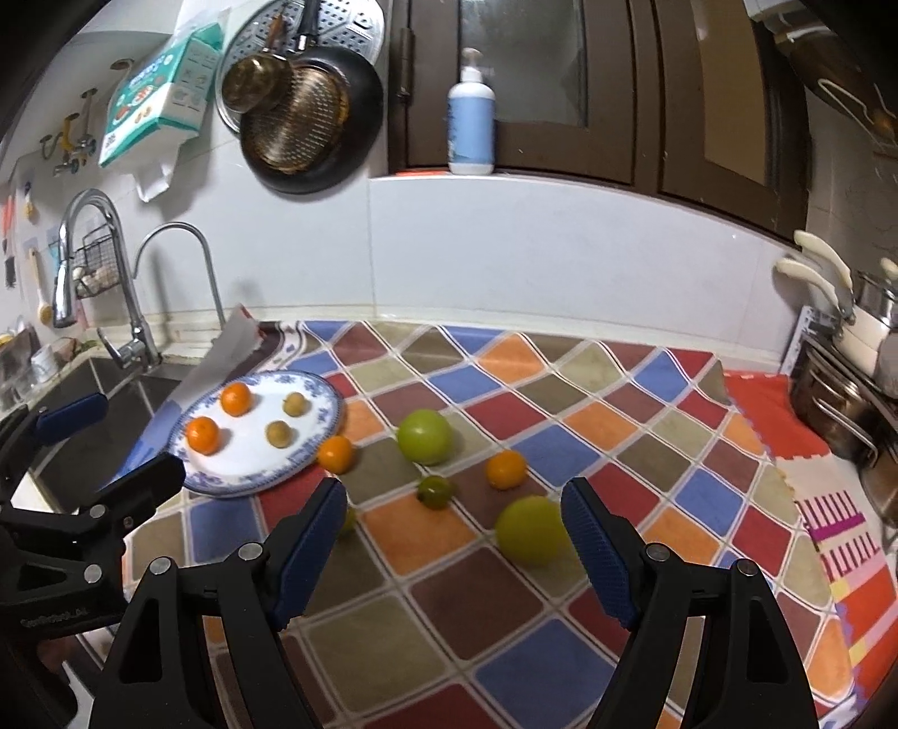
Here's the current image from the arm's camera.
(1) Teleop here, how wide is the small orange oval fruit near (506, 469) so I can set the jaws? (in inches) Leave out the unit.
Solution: 1.4
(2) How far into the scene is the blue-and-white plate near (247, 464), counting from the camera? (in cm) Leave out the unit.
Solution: 29.6
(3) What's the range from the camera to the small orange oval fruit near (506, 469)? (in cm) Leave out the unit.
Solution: 27.7
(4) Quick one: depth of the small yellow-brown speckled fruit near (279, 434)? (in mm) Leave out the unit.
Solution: 309
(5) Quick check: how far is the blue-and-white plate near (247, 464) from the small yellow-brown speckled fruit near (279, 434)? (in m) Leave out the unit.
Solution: 0.047
